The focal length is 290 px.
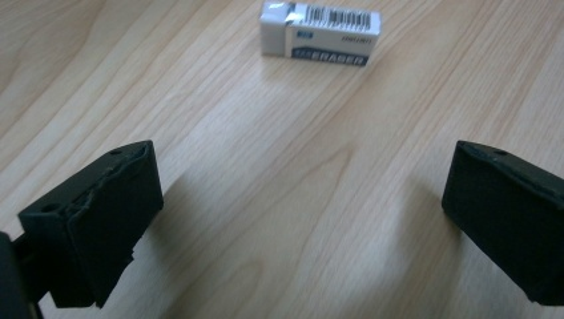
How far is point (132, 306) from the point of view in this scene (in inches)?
3.25

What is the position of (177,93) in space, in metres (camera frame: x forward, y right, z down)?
(0.111, -0.040, -0.025)

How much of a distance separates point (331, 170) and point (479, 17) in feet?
0.335

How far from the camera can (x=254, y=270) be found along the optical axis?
8.7 cm

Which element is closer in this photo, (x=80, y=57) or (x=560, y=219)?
(x=560, y=219)

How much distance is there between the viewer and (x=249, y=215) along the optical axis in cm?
9.3

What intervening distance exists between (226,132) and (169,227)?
0.038m

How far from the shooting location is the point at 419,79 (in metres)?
0.115

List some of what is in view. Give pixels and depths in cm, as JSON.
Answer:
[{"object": "eraser", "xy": [321, 36], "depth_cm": 10.5}]

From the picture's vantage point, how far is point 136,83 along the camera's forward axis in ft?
0.369

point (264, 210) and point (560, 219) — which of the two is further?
point (264, 210)

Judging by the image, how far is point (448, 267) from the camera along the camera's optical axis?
88mm

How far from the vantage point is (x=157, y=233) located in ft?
0.297

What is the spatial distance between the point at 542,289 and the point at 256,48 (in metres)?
0.115

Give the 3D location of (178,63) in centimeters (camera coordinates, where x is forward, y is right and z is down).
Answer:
(11.6, -4.1, -3.9)

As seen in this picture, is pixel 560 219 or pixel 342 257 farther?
pixel 342 257

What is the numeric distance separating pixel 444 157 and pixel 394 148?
0.018m

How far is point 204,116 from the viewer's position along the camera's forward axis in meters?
0.107
